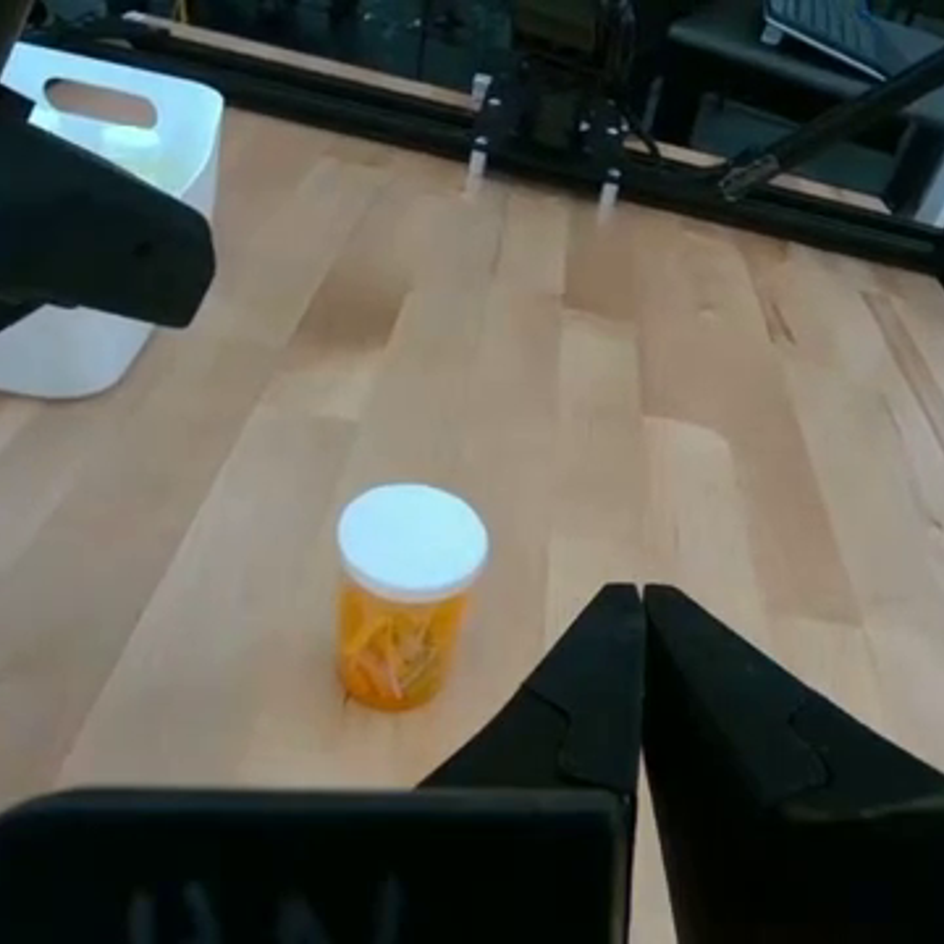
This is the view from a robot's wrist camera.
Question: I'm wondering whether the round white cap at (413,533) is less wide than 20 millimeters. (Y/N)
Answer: N

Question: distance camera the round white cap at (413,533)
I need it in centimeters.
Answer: 25.9 centimeters, roughly.

